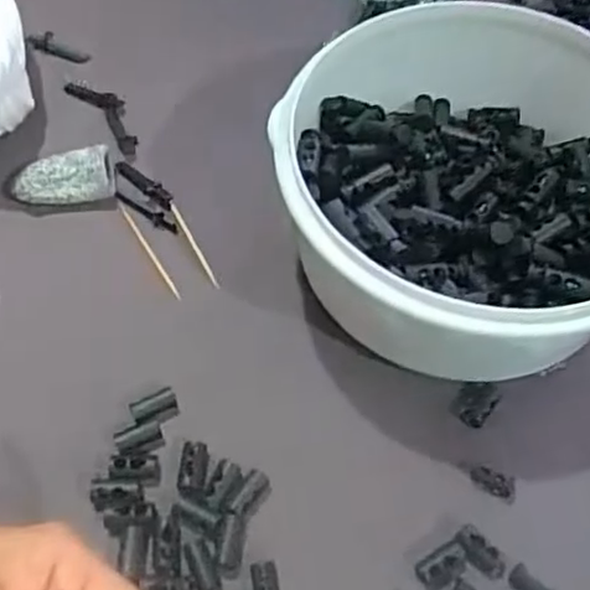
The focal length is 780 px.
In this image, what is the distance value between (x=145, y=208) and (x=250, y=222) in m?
0.051

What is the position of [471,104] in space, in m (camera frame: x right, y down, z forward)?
(0.087, -0.094, 0.378)

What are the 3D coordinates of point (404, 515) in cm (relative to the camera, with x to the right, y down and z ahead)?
(4.2, 8.5, 30.4)

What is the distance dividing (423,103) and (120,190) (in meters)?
0.155

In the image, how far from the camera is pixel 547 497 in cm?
30.4

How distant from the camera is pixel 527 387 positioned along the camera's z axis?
32.5cm

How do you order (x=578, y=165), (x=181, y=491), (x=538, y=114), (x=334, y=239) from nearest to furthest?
(x=334, y=239)
(x=181, y=491)
(x=578, y=165)
(x=538, y=114)

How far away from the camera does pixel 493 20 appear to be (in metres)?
0.337

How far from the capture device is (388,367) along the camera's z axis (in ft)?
1.082

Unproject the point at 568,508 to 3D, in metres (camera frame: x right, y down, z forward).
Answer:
(0.105, 0.082, 0.302)

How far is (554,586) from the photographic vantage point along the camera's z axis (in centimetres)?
28.7

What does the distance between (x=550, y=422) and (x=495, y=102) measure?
6.12 inches

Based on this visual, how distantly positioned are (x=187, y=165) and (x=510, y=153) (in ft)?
0.504

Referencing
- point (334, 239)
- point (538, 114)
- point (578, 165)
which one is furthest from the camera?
point (538, 114)

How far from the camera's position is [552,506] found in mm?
303

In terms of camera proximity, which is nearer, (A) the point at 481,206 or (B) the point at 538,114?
(A) the point at 481,206

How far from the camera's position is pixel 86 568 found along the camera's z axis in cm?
24.8

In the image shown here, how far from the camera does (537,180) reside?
329 millimetres

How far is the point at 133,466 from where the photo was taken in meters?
0.302

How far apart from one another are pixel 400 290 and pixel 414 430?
0.259ft

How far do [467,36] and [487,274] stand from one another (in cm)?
11.6

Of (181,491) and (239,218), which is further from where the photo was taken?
(239,218)

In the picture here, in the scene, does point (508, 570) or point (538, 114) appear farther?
point (538, 114)
